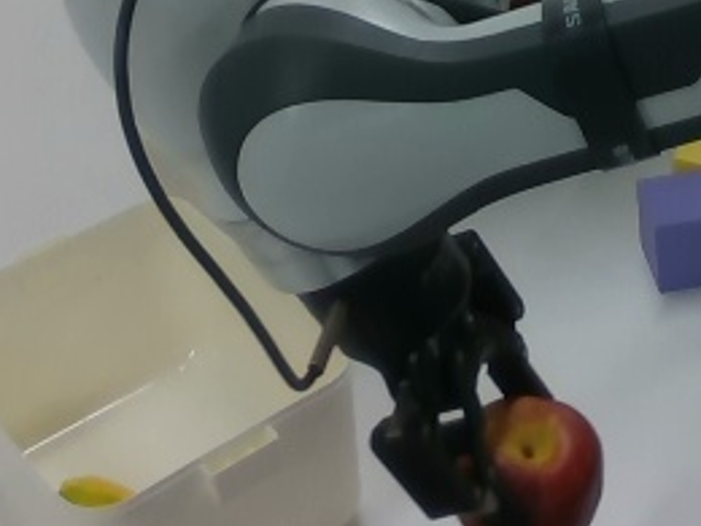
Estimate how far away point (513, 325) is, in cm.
85.3
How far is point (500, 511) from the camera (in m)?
0.78
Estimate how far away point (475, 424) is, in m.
0.77
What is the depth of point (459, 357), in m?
0.77
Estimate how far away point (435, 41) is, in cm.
56.4
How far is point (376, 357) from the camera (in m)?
0.75
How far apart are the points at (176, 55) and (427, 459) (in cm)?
21.9
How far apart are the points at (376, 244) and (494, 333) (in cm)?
23.6
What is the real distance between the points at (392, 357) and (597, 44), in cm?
25.7
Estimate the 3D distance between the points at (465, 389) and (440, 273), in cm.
6.3
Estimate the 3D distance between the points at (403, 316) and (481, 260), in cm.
10.4
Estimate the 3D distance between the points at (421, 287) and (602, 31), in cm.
23.3
